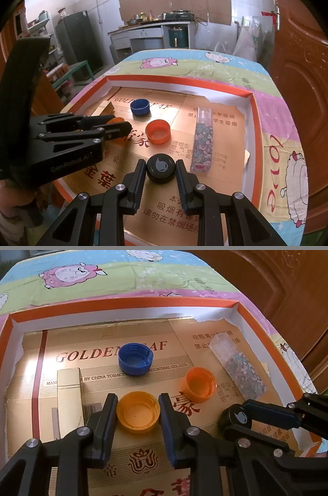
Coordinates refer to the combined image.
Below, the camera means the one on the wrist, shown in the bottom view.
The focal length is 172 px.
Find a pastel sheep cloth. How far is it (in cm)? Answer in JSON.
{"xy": [90, 276], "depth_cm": 27.3}
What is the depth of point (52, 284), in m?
0.250
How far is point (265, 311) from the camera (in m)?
0.481
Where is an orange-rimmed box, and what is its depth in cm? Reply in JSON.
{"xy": [1, 354], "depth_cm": 12.1}
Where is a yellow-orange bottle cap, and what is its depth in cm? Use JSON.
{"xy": [137, 412], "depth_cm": 12.2}
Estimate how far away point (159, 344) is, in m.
0.179
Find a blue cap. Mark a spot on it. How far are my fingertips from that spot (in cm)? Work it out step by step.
Where the fingertips would meet: pixel (139, 398), depth ≈ 13.1 cm
Blue cap: pixel (136, 359), depth ≈ 15.4 cm
Ahead = object depth − fingertip depth = 15.4 − 13.1 = 2.3 cm
Right of the fingertips ≈ -0.3 cm
Down from the fingertips ≈ -3.0 cm
Straight-line distance = √(ahead² + right² + down²) = √(2.3² + (-0.3)² + (-3.0)²) = 3.8 cm
